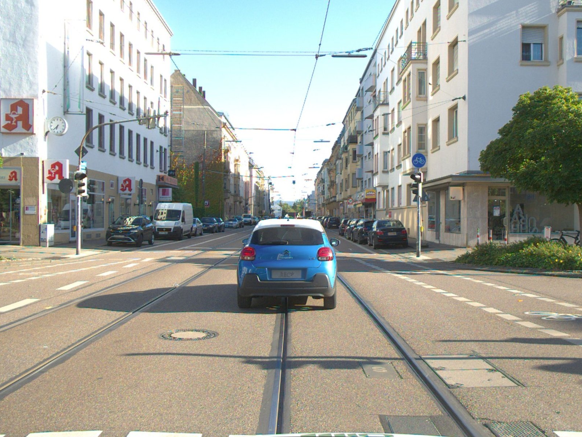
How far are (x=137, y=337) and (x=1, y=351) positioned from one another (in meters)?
1.58

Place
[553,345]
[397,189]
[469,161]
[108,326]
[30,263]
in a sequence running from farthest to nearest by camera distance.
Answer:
1. [397,189]
2. [469,161]
3. [30,263]
4. [108,326]
5. [553,345]

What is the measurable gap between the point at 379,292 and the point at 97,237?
2685 cm

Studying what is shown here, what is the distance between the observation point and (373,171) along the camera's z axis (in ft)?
201

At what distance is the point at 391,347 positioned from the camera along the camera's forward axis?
709 centimetres

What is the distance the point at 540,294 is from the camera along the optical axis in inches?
495

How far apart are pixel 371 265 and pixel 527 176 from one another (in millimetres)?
5968

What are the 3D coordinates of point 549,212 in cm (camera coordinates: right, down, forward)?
(1412, -32, 3155)

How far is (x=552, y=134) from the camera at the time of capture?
17.4 metres

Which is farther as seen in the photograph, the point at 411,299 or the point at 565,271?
the point at 565,271

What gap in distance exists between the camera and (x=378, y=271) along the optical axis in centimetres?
1745

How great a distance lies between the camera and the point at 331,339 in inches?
299

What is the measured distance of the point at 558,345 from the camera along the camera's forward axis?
7.13 metres

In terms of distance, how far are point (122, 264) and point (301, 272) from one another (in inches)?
485

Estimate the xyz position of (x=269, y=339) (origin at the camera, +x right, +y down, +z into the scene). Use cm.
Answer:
(-28, 149, 767)

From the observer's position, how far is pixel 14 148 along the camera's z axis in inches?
1080

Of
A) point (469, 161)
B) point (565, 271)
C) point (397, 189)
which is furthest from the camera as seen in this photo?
point (397, 189)

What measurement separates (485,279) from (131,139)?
33.3m

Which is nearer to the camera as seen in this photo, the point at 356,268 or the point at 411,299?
the point at 411,299

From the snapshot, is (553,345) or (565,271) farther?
(565,271)

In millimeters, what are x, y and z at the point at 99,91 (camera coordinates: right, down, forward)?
(-11531, -7300, 35825)

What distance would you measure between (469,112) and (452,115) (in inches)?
138

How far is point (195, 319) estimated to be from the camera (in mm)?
8989
